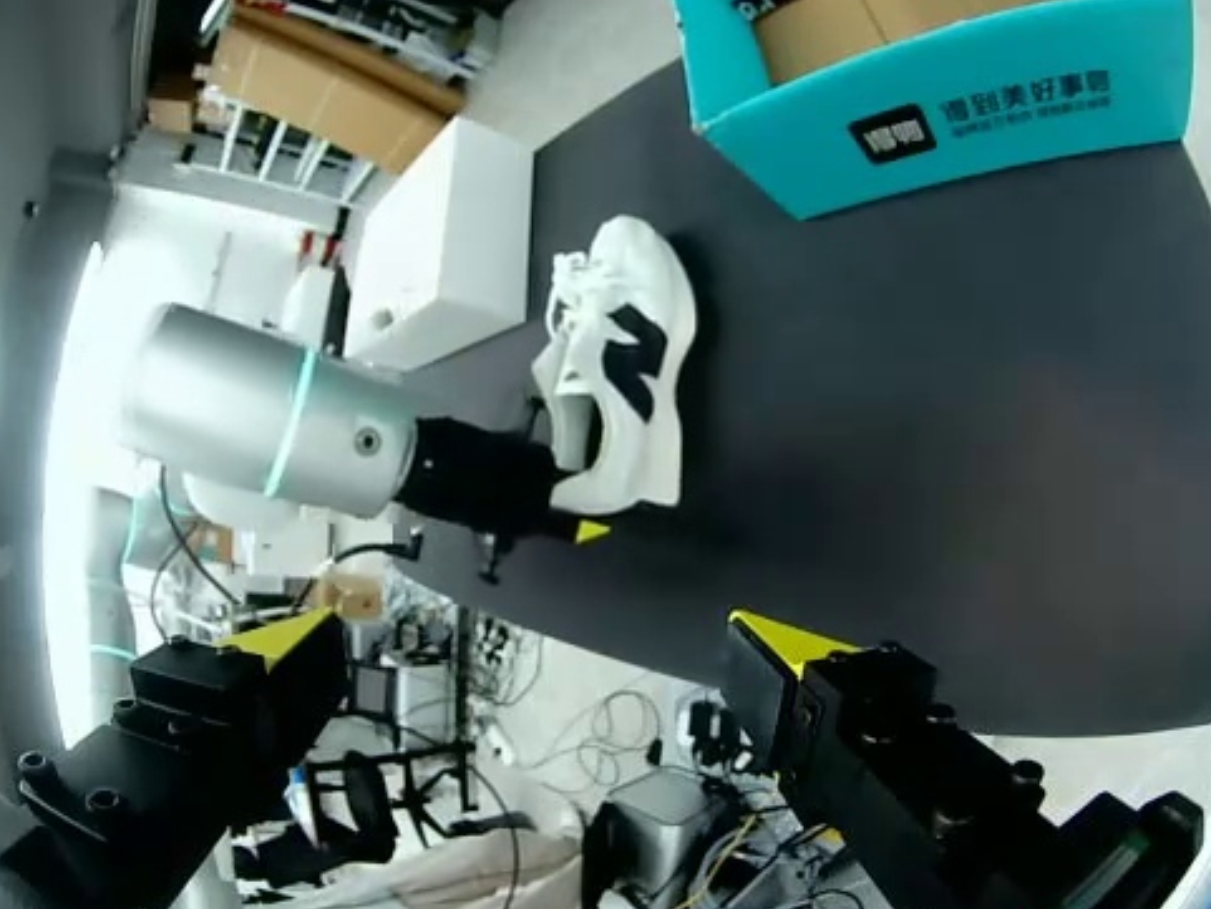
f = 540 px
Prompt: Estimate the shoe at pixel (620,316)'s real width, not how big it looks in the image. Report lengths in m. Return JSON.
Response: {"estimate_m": 0.126}

